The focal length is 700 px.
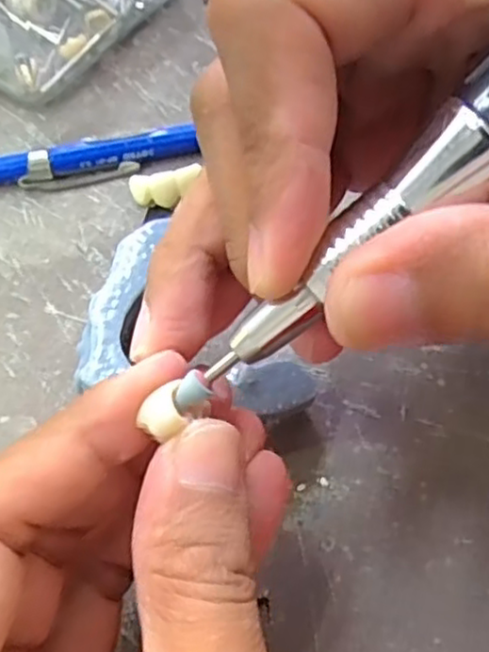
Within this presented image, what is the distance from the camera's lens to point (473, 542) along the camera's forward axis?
0.555 ft

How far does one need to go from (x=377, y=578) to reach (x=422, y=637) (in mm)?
16

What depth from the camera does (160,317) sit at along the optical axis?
0.133 meters

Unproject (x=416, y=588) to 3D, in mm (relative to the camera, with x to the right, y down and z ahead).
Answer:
(41, 62, 164)

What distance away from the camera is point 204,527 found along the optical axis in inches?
4.52

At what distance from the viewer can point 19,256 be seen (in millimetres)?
213

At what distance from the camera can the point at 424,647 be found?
15.8cm

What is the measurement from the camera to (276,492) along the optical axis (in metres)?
0.143

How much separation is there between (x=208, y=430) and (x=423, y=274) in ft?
0.149

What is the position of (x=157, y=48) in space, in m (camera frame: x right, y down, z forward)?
(-0.032, -0.103, 0.261)

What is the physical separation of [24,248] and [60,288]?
0.020 meters

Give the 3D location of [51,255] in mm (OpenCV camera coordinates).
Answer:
(-58, -21, 213)

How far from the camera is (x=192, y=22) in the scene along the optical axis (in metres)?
0.270

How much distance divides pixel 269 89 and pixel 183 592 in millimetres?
77

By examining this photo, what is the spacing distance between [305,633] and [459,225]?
0.341 ft

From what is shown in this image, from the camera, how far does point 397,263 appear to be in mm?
104

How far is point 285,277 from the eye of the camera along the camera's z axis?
0.364ft

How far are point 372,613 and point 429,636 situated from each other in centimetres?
1.3
